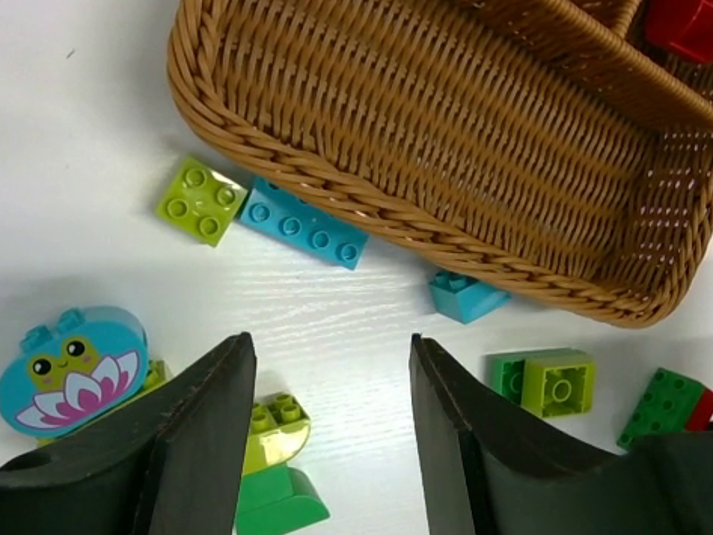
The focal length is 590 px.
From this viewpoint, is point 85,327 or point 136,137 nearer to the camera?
point 85,327

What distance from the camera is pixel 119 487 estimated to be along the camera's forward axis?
6.6cm

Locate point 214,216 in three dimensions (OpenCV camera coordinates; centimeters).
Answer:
(-6.5, -2.3, 27.2)

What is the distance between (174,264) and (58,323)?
59 millimetres

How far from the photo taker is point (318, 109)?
11.50 inches

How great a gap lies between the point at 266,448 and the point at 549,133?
234 mm

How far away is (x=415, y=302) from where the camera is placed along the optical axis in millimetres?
336

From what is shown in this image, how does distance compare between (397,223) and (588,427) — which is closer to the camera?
(397,223)

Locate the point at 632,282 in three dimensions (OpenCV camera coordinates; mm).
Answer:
(160, 9, 340)

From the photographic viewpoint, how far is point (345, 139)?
29.9 cm

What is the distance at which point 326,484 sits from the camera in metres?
0.33

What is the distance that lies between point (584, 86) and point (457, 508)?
0.31 meters

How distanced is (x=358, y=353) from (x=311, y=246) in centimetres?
7.3

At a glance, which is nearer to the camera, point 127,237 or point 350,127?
point 127,237

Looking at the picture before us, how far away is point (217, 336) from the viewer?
300 millimetres

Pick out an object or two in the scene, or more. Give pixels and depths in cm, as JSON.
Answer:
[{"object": "green-lime block", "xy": [547, 382], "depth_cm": 34.7}]

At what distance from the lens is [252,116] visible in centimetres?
27.7

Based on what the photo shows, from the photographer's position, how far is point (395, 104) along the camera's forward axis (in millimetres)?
305
